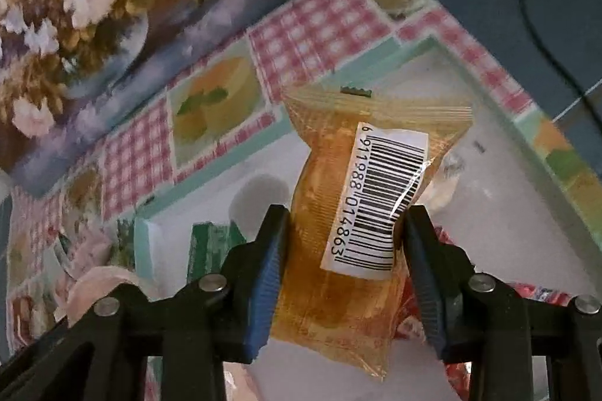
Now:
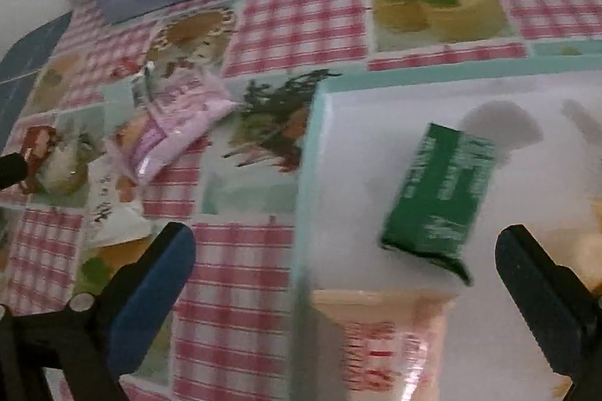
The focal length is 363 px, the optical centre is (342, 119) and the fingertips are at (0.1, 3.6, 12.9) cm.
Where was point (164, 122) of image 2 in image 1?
[73, 274]
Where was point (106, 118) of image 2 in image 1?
[50, 279]
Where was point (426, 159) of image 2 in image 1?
[193, 256]
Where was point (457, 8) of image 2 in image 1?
[225, 99]
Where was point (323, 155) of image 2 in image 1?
[155, 273]
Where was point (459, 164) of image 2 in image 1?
[211, 251]
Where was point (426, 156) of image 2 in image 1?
[193, 253]
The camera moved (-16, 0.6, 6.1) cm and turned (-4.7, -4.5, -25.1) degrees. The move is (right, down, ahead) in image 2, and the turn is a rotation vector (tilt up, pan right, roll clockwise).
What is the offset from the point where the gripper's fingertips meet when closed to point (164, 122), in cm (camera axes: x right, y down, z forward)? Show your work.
In image 1: (73, 274)
Lens distortion: too large to triangulate
Depth by eye ~ 23.3 cm
Right of the camera ~ -12.5 cm
Down from the camera ~ 0.2 cm
From the fingertips = (right, down, depth) - fingertips = (-12.5, 0.2, 23.3) - (0.1, 3.6, 12.9) = (-12.6, -3.4, 10.4) cm
Between the fingers? no
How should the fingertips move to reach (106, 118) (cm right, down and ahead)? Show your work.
In image 1: (50, 279)
Lens distortion: too large to triangulate
Depth by eye ~ 27.0 cm
Right of the camera ~ -20.7 cm
Down from the camera ~ -0.1 cm
From the fingertips = (right, down, depth) - fingertips = (-20.7, -0.1, 27.0) - (0.1, 3.6, 12.9) = (-20.8, -3.7, 14.1) cm
Between the fingers? no
